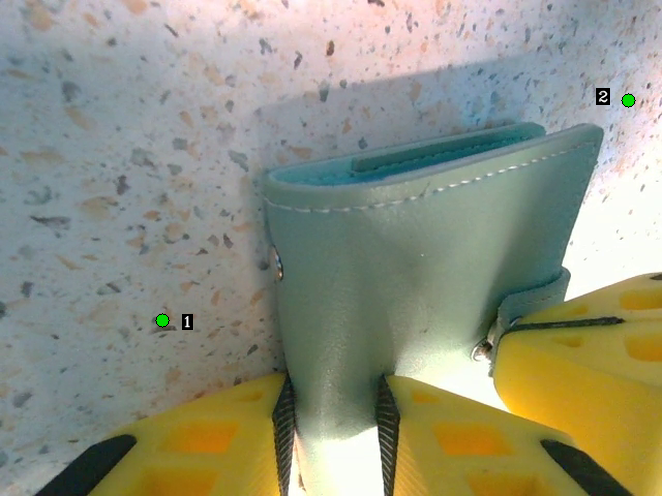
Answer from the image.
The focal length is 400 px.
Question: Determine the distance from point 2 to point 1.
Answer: 0.151 metres or so.

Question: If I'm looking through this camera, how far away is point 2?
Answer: About 0.129 metres.

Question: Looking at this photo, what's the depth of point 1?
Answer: About 0.071 metres.

